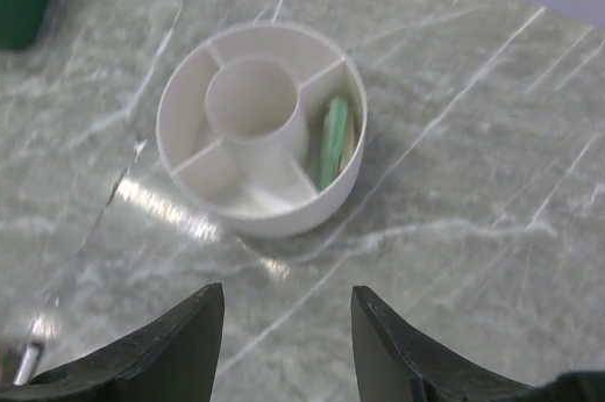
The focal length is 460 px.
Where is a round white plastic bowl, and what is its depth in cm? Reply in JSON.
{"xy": [243, 101], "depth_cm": 34.1}
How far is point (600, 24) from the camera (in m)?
0.41
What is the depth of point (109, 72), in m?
0.45
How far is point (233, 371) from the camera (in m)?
0.38
